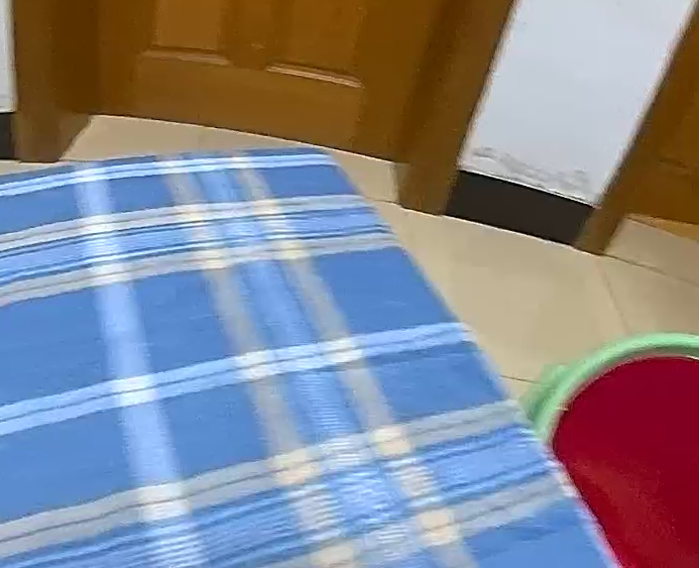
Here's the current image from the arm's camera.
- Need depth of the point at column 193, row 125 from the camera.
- Estimated at 1.51 m.
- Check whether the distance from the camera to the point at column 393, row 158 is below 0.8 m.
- no
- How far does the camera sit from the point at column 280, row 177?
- 0.35 m from the camera.
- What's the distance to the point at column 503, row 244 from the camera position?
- 1.40 m.
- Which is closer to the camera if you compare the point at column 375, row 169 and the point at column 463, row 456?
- Should be the point at column 463, row 456.
